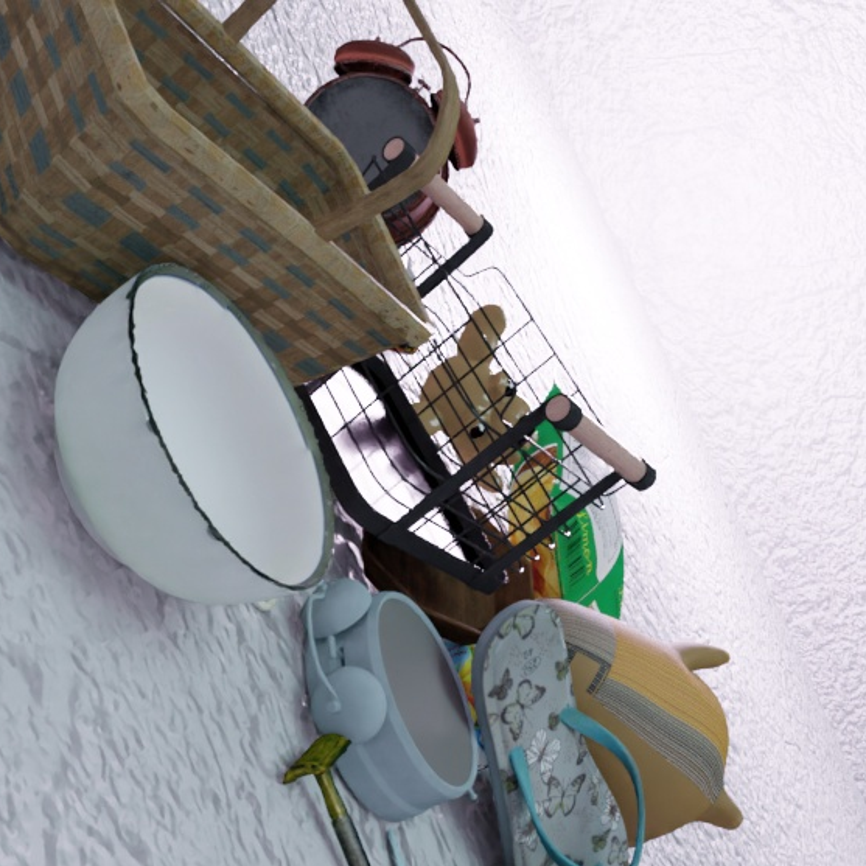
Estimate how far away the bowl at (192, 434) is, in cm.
62.6
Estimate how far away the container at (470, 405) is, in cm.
85.2
